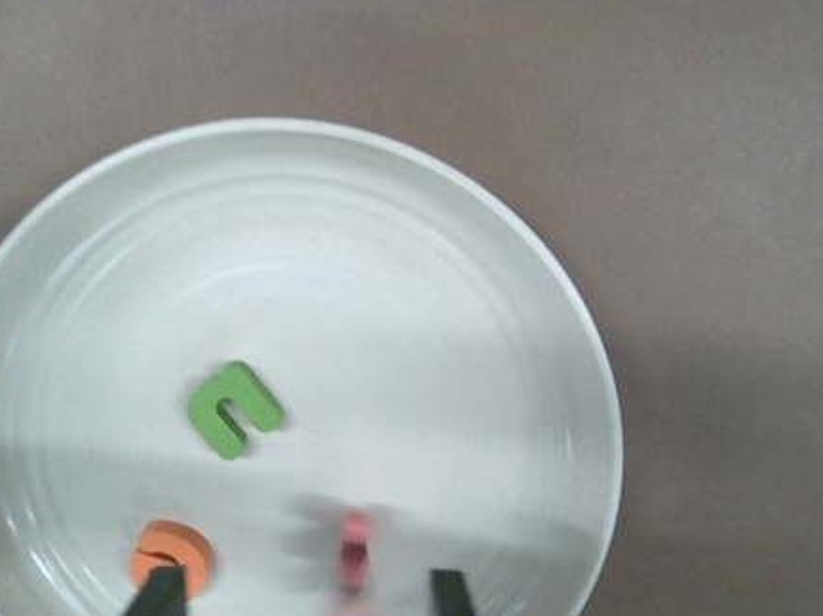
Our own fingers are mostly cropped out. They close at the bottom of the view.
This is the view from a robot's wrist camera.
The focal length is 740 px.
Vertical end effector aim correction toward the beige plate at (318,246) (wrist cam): up
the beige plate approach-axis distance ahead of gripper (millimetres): 63
